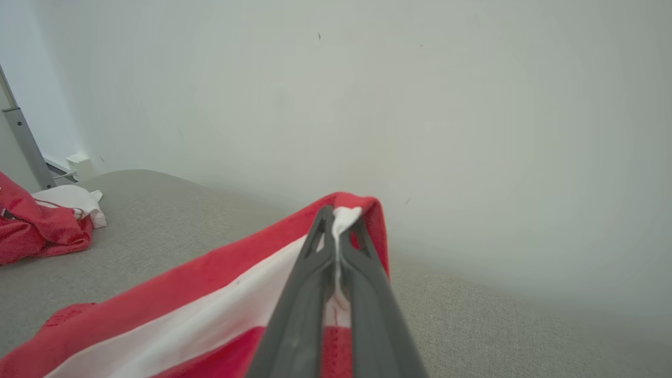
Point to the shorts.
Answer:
(205, 320)

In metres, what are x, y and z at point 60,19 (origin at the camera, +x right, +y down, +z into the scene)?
(-0.761, -0.469, 0.823)

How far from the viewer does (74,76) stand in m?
0.897

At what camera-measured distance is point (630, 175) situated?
1.125 ft

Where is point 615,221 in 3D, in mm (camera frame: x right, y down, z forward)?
(377, 43, 367)

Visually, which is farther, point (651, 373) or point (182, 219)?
point (182, 219)

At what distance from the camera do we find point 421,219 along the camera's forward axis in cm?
50.8

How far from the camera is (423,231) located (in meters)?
0.513

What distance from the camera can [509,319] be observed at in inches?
10.52

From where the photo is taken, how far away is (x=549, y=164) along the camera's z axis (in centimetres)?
38.4

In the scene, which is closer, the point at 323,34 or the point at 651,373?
the point at 651,373

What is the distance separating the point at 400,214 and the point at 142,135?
0.749 meters

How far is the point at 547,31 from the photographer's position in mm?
340

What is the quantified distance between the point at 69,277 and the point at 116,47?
0.673m

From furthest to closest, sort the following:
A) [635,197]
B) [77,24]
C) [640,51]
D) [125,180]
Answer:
[77,24] → [125,180] → [635,197] → [640,51]

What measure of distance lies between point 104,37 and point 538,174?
3.282ft

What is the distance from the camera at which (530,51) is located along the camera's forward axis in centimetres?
35.5

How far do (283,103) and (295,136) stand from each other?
0.064 m
